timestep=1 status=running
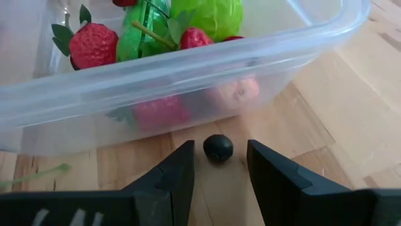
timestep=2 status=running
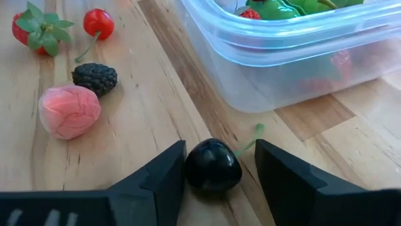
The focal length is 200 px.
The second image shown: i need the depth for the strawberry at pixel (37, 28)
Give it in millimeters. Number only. 160
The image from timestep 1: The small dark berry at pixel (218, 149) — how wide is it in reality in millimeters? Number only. 16
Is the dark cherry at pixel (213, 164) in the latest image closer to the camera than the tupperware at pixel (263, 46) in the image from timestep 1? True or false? false
